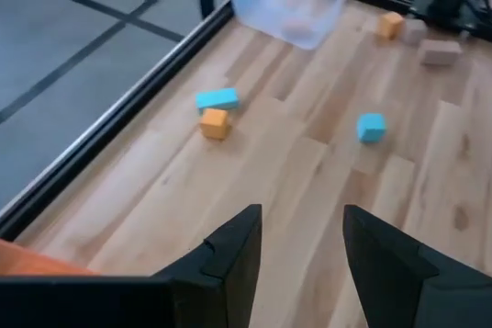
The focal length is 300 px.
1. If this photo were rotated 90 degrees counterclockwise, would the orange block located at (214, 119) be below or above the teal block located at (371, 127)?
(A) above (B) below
B
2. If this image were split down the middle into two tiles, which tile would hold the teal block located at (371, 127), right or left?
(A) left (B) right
B
